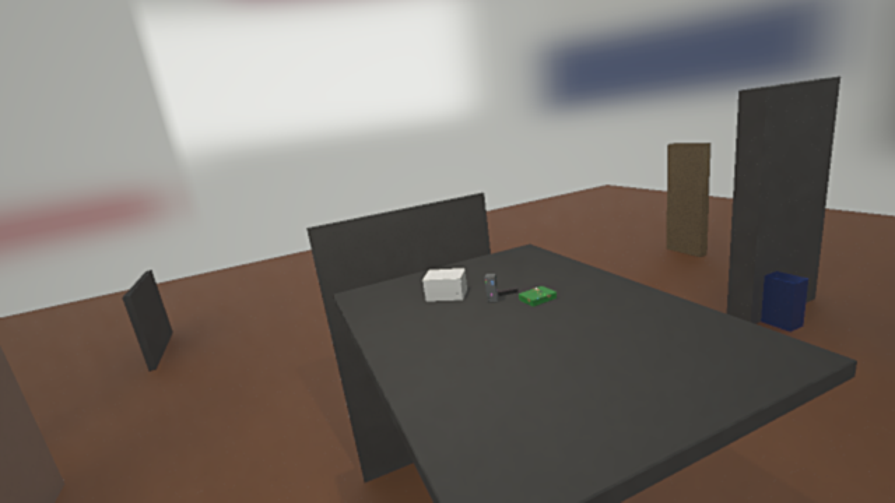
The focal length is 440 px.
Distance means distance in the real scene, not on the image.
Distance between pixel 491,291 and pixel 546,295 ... 117 millimeters
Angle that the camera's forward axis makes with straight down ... 74 degrees
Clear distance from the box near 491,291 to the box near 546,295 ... 48 millimeters
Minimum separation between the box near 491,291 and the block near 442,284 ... 61 millimeters
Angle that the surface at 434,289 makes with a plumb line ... 0 degrees
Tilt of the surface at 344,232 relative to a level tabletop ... 90 degrees
